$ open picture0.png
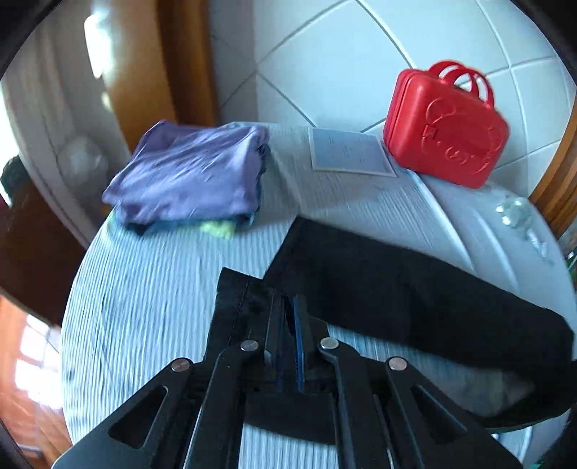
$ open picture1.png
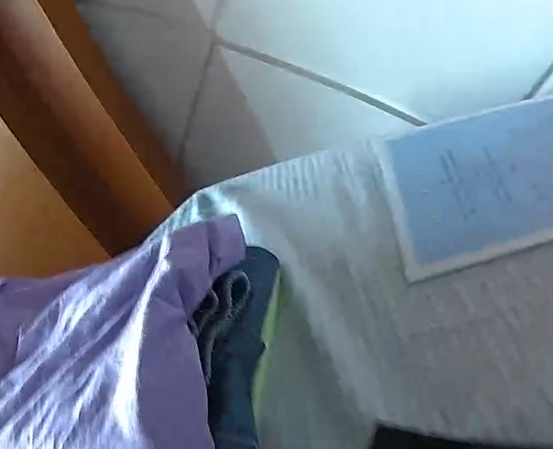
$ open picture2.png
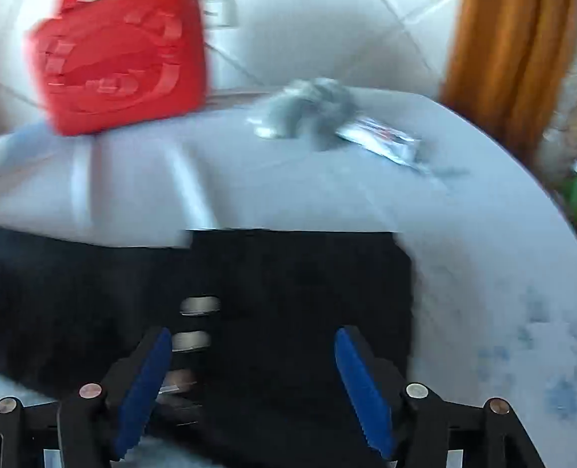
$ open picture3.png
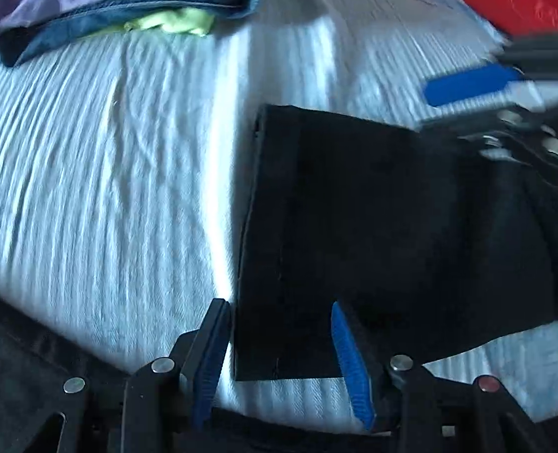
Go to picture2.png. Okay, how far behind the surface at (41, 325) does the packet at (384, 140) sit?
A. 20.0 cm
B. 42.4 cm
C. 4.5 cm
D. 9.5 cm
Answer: A
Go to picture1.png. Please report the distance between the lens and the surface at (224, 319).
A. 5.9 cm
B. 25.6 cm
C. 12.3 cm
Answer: B
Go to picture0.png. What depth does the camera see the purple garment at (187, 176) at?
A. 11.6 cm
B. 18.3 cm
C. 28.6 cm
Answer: C
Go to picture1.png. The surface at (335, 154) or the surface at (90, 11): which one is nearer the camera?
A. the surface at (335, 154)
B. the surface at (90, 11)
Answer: A
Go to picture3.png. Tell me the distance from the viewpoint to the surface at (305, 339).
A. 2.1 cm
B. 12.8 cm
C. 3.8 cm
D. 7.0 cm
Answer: B
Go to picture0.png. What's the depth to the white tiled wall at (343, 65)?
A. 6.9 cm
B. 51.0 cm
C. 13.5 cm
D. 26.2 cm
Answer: B
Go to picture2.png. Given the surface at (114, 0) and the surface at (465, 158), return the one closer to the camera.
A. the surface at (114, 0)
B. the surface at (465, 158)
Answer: A
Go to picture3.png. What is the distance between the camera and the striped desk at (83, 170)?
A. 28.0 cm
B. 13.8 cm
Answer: B
